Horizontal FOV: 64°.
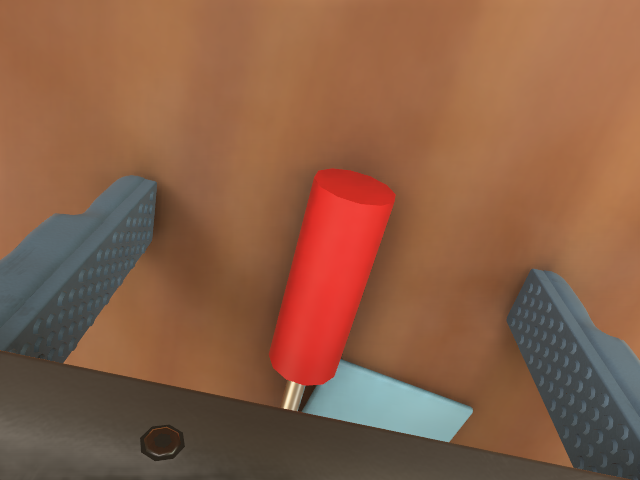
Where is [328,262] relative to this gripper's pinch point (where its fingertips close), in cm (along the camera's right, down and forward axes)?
(-0.4, 0.2, -2.1)

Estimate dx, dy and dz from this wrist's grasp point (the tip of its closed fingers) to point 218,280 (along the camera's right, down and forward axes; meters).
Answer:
(-0.038, 0.009, 0.008)

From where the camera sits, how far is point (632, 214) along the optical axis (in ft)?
0.472

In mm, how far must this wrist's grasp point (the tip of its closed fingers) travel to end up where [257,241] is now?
25

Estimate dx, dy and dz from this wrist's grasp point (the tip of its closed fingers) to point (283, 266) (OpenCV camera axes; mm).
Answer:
(-17, 4, 5)

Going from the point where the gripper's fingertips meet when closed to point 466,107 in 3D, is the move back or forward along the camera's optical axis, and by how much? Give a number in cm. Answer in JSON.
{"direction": "back", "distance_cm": 2.0}

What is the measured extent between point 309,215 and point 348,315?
1.22 inches

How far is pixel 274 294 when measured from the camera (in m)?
0.162

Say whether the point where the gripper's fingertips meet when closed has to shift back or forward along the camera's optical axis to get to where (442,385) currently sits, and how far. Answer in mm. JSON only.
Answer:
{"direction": "forward", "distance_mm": 24}

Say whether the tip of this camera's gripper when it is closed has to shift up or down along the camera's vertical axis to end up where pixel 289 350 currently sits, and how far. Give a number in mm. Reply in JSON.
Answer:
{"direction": "down", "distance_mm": 28}

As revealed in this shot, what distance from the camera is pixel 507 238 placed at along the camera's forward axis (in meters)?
0.149

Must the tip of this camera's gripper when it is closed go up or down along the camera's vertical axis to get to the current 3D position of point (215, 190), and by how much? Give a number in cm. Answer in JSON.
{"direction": "up", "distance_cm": 1.8}

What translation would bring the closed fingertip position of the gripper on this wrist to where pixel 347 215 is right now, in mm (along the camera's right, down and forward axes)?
(0, -10, -28)

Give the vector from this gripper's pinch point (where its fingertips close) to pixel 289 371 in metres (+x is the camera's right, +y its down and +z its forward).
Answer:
(-0.015, 0.034, -0.004)

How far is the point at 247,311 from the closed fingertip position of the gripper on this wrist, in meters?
0.038

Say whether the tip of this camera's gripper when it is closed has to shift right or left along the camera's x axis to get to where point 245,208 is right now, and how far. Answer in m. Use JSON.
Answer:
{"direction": "left", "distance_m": 0.028}

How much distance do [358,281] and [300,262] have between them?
0.016 m

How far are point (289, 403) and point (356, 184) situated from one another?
0.252ft

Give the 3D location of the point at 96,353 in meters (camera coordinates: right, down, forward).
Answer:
(-0.077, 0.039, 0.177)

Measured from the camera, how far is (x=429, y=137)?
0.448 feet
